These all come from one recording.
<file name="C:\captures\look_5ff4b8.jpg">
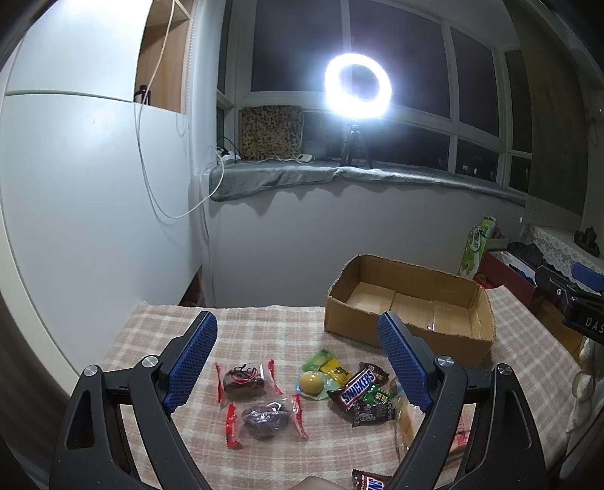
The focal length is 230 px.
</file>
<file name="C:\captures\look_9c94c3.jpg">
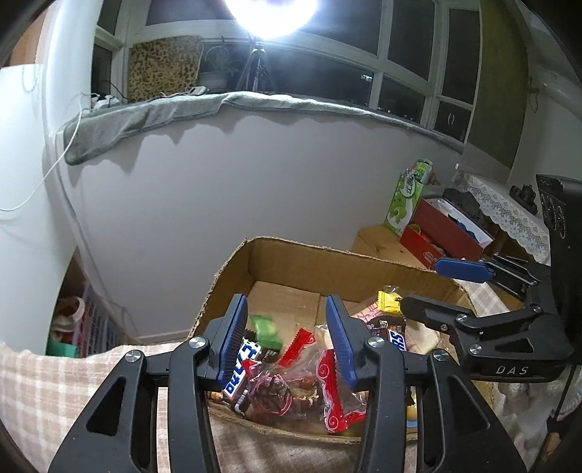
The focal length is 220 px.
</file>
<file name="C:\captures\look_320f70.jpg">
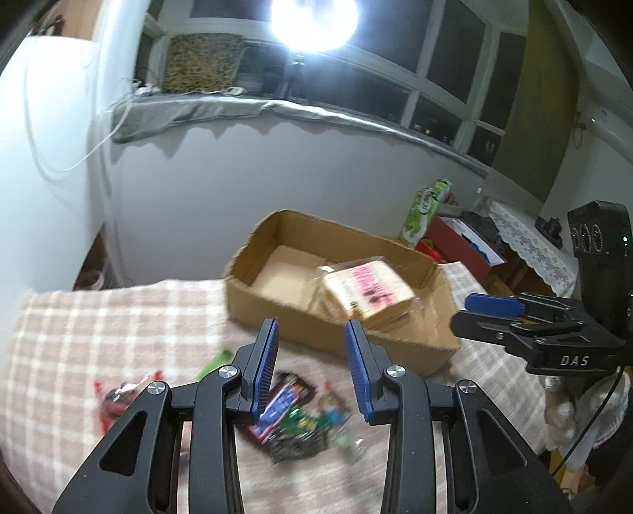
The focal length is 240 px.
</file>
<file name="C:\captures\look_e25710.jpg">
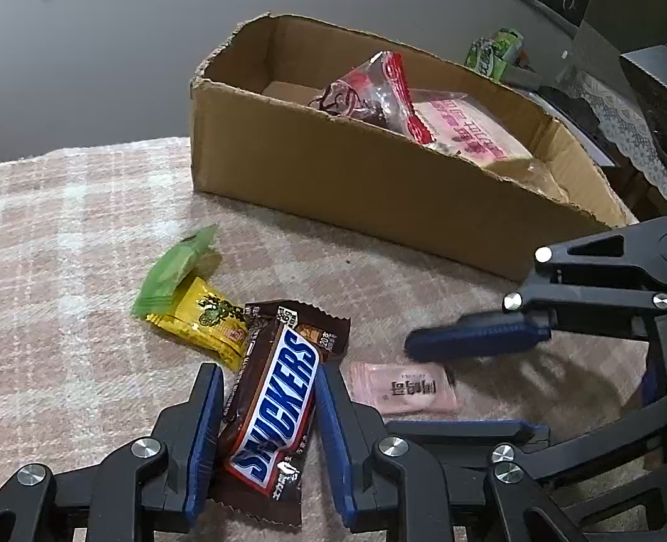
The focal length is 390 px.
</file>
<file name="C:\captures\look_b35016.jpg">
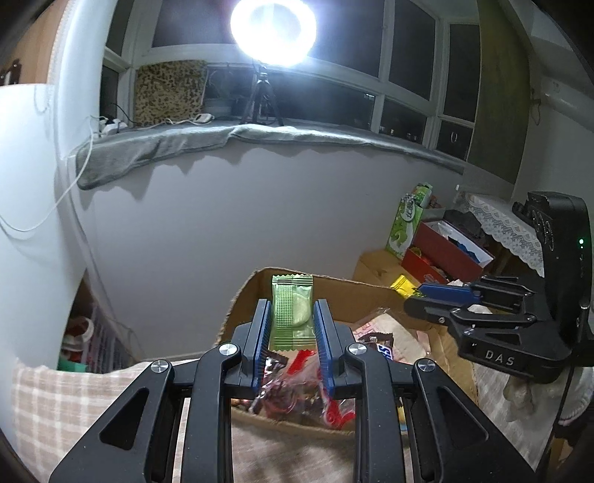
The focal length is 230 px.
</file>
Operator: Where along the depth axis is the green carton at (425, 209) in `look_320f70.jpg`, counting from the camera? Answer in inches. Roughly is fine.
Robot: 34
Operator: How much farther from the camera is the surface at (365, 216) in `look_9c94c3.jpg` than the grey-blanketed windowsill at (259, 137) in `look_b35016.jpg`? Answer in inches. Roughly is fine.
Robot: 12
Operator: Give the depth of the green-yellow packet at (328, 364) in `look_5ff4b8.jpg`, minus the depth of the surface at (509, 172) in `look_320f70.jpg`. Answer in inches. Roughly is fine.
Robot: -26
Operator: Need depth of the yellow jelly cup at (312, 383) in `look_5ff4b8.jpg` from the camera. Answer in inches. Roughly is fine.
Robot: 9
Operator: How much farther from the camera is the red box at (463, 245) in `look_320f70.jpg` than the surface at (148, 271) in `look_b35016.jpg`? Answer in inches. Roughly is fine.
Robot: 7
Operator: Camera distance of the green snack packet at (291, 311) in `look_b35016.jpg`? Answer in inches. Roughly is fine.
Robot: 5
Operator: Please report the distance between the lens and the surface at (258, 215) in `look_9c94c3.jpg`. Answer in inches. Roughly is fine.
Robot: 24
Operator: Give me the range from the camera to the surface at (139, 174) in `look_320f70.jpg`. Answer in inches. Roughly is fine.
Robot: 19
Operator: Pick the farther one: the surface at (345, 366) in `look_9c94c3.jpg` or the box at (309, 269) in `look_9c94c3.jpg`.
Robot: box at (309, 269) in `look_9c94c3.jpg`
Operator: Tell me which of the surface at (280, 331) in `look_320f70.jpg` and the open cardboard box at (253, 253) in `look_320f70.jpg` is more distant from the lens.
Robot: open cardboard box at (253, 253) in `look_320f70.jpg`
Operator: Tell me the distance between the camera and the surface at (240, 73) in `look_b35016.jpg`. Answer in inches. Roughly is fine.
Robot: 35
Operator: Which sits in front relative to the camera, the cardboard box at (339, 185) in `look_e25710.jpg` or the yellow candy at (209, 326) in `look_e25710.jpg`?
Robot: yellow candy
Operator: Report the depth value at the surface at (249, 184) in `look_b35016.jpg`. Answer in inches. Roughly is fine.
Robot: 22
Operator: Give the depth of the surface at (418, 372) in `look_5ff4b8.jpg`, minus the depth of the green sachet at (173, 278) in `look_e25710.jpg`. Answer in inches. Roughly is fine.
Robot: -3
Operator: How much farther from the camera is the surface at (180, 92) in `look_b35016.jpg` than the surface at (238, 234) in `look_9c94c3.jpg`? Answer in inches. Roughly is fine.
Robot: 8
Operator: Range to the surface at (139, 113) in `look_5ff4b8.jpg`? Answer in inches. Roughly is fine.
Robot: 13
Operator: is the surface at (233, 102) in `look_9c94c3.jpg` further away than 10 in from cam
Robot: Yes.
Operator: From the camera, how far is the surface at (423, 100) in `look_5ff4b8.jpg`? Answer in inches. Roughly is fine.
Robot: 49
